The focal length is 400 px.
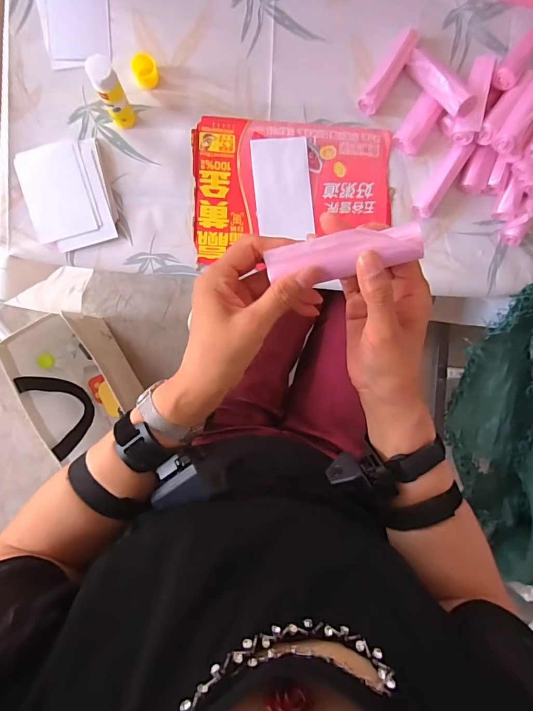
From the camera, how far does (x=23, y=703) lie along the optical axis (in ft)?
0.601

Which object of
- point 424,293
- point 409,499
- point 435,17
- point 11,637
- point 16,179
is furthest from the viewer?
point 435,17

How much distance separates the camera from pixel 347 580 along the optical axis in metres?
0.276

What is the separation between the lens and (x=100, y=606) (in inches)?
9.10

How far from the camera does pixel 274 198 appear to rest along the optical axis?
1.852 ft

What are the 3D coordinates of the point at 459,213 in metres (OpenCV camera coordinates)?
(0.290, -0.213, 0.600)

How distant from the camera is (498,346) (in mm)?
638

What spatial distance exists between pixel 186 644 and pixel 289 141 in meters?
0.577

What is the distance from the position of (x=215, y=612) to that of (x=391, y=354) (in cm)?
21.0

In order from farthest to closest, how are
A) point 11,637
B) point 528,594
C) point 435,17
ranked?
1. point 528,594
2. point 435,17
3. point 11,637

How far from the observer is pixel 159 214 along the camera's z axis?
55.2 cm

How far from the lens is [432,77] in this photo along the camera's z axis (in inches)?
21.26

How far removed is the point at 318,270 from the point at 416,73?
0.446 meters

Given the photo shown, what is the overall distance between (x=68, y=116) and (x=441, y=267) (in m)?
0.560

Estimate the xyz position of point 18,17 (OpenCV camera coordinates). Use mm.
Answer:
(-325, -444, 524)

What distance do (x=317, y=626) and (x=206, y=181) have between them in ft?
1.728

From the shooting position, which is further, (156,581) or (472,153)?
(472,153)

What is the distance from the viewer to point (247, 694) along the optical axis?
0.180 m

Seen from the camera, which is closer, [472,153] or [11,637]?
[11,637]

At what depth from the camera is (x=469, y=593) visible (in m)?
0.352

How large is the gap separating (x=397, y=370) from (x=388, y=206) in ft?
1.182

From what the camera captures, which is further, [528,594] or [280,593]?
[528,594]

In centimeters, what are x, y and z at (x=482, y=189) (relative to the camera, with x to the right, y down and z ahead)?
(31.5, -24.3, 58.5)
